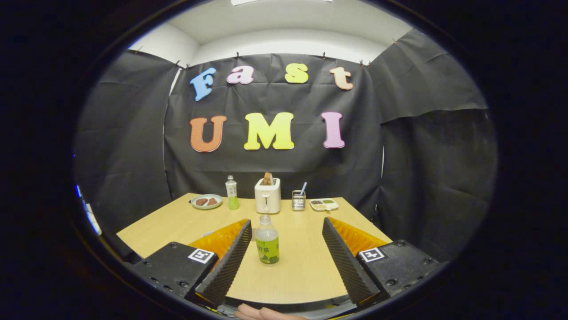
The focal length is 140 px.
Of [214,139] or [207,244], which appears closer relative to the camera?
[207,244]

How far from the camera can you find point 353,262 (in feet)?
0.200

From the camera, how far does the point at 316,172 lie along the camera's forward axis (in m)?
0.998

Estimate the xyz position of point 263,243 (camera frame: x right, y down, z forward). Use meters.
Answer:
(-0.060, 0.225, 0.294)

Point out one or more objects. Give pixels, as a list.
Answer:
- clear bottle (267, 240)

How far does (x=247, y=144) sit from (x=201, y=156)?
381 mm

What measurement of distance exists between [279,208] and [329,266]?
485 mm

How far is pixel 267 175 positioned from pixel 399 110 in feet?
3.286

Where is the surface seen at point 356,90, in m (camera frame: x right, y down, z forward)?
(0.564, -0.681, 0.922)

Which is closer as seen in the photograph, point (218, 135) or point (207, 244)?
point (207, 244)

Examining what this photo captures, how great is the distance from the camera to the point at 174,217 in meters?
0.497

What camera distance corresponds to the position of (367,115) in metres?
0.947

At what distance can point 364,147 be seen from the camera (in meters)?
0.976

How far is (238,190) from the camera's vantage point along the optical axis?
974 millimetres

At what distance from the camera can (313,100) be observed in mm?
986

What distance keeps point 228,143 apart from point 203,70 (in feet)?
3.166

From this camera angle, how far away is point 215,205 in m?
0.731

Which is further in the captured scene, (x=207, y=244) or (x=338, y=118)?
(x=338, y=118)
